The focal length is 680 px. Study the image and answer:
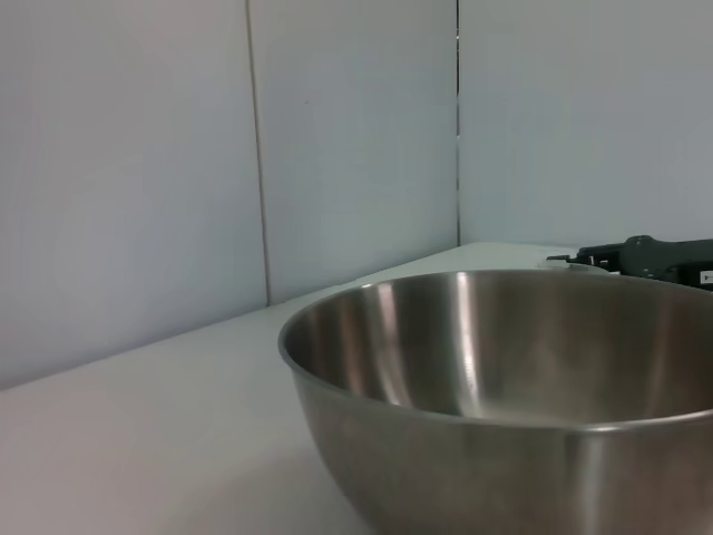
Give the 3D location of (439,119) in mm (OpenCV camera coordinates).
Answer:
(121, -201, 908)

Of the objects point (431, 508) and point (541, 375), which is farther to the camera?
point (541, 375)

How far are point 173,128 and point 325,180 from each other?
0.203 metres

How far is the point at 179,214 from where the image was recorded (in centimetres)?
61.4

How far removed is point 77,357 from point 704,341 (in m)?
0.458

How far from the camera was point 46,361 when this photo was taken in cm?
54.1

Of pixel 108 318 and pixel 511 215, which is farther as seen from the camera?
pixel 511 215

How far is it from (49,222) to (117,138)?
0.088m

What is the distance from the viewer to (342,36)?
2.443ft

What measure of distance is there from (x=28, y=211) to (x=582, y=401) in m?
0.411

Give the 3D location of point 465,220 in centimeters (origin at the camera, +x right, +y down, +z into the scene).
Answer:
(16.7, -7.2, 97.7)

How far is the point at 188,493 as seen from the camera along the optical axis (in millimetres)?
353

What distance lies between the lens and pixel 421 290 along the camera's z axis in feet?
1.317

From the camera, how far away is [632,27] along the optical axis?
79.5cm

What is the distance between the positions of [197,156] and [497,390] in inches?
14.20

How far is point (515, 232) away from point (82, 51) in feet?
1.992

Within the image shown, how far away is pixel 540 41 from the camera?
859 millimetres

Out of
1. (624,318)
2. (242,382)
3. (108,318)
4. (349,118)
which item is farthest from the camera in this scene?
(349,118)

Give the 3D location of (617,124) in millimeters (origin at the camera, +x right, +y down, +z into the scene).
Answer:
(325, -177, 829)

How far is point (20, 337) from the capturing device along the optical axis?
0.523m

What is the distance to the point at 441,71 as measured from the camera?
896mm

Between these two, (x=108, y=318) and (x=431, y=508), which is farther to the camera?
(x=108, y=318)

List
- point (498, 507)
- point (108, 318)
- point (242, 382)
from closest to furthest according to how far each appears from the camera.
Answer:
point (498, 507) → point (242, 382) → point (108, 318)
